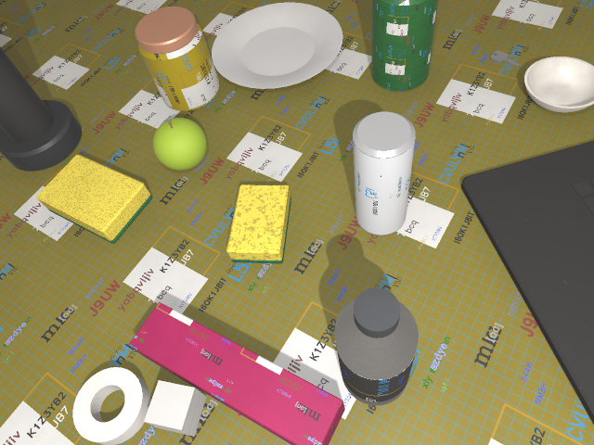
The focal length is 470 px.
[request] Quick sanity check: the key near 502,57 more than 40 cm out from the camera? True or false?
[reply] true
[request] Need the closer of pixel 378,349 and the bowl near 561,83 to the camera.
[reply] pixel 378,349
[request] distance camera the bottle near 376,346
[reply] 31.6 cm
